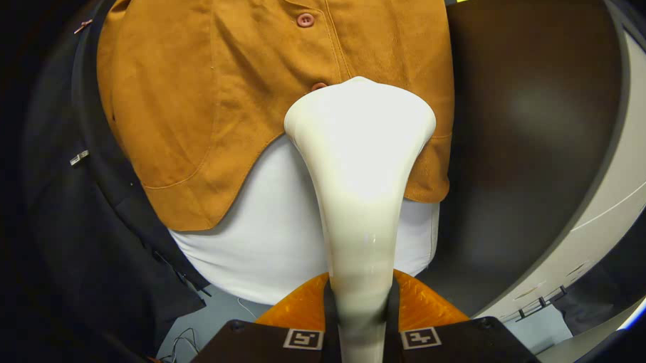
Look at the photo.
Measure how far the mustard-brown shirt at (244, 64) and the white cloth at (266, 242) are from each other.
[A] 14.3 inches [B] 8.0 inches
[B]

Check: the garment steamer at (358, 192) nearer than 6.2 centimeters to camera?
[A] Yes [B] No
[B]

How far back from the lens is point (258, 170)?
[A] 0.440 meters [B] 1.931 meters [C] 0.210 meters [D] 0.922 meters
[C]

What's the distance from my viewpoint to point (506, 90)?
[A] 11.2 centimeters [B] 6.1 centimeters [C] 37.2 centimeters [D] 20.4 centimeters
[A]

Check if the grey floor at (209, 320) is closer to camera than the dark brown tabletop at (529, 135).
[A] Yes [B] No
[B]

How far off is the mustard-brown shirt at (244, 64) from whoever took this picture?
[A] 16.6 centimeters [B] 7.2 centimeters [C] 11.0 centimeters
[A]

